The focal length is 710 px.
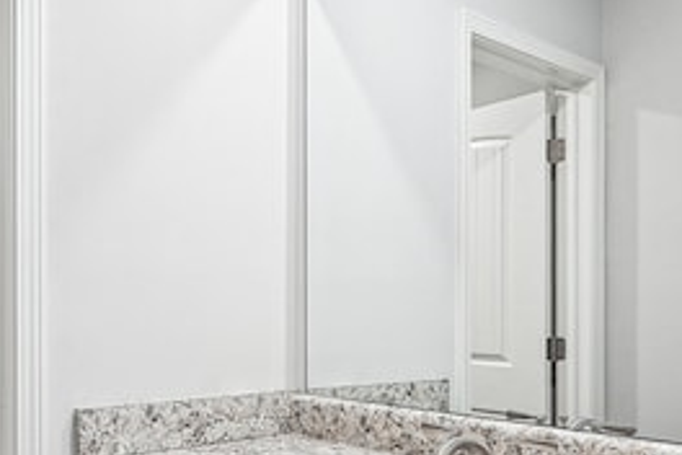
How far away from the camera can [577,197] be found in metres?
1.31

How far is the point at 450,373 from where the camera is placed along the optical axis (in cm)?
149

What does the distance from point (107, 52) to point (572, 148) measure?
876mm

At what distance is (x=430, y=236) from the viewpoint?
160 cm

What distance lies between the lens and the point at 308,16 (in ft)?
5.79

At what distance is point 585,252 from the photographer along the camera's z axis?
1297 millimetres

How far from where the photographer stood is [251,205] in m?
1.63

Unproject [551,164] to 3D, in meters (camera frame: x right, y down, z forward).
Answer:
(0.35, -0.10, 1.37)

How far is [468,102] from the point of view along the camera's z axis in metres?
1.51

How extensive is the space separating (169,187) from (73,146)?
0.22m

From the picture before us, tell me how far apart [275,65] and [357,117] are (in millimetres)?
229

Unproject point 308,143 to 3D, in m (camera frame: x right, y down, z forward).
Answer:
(-0.09, -0.19, 1.73)

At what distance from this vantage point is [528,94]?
1397 millimetres

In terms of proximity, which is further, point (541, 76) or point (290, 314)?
point (290, 314)

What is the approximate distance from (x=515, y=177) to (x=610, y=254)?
247 mm

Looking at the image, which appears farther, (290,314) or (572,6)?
(290,314)

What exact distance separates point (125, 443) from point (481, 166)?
0.89 metres

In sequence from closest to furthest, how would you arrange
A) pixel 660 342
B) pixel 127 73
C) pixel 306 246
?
1. pixel 660 342
2. pixel 127 73
3. pixel 306 246

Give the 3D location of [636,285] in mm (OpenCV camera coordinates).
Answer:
(452, 102, 1232)

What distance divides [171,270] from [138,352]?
0.62 feet

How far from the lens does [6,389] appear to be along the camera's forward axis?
1185 mm

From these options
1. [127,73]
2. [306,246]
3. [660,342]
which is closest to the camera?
[660,342]

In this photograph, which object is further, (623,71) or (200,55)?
(200,55)
